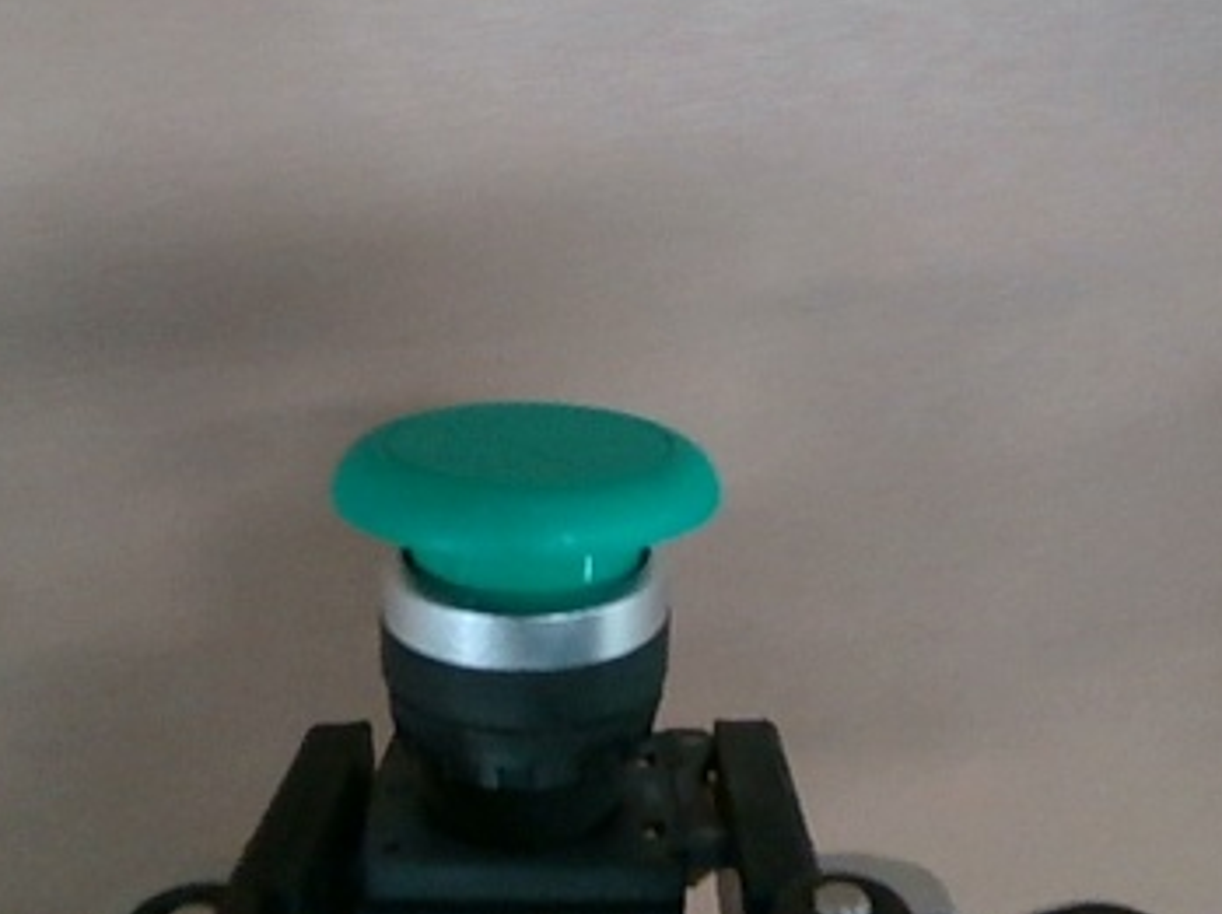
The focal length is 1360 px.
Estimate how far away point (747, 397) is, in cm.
21.0
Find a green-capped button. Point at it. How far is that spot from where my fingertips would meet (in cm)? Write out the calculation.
Where the fingertips would meet: pixel (542, 793), depth ~ 16.4 cm
Green-capped button: pixel (526, 506), depth ~ 12.8 cm
Forward = object depth - fingertip depth = 12.8 - 16.4 = -3.6 cm
Right of the fingertips ~ 0.1 cm
Down from the fingertips ~ -4.0 cm
Straight-line distance = sqrt(forward**2 + right**2 + down**2) = sqrt((-3.6)**2 + 0.1**2 + (-4.0)**2) = 5.4 cm
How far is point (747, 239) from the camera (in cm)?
20.6
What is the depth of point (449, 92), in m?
0.200
